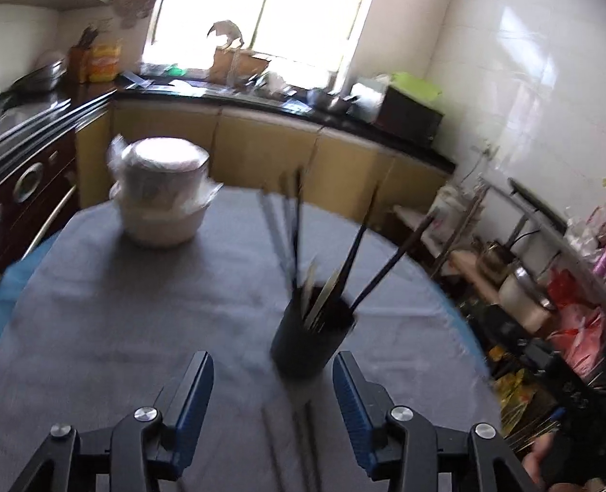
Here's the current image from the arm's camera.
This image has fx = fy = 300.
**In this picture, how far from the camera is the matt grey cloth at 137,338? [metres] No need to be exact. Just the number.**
0.31

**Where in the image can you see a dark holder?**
310,338

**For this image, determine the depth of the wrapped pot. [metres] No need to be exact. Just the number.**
0.40

